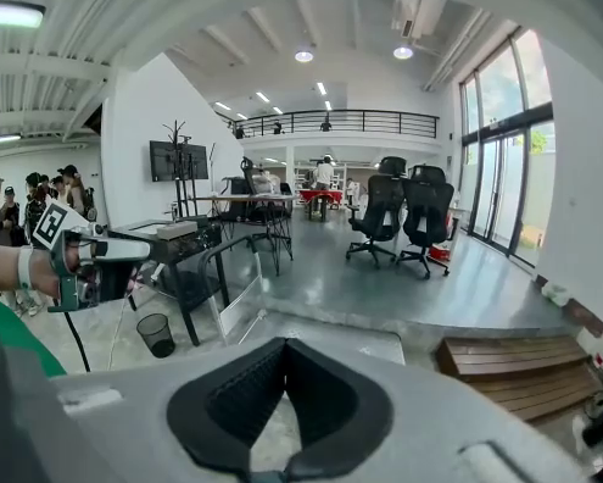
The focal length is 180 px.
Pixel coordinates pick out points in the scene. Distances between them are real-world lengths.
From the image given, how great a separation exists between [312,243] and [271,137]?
16.740 ft

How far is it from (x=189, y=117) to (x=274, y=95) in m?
4.389

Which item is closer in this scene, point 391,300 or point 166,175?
point 391,300

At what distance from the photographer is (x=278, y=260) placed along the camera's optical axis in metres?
2.175

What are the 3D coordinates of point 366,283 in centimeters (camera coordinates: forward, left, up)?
(170.8, -62.0, -39.8)

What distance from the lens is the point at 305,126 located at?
5.843 metres

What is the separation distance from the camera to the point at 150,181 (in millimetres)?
2458

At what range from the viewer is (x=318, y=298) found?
1461 mm

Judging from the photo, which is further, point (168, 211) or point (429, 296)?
point (168, 211)

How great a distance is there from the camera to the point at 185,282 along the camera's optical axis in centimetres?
142.7

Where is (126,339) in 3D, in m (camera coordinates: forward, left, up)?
(1.064, 1.482, -0.835)

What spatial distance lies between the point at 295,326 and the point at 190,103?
444.9 centimetres

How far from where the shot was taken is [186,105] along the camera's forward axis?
2.852 m

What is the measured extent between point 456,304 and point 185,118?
16.273 feet

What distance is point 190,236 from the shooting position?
43.35 inches

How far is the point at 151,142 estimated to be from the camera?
226.2 cm

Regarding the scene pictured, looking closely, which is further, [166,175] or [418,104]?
[418,104]

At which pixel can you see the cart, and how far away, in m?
(323, 328), 1.269 m
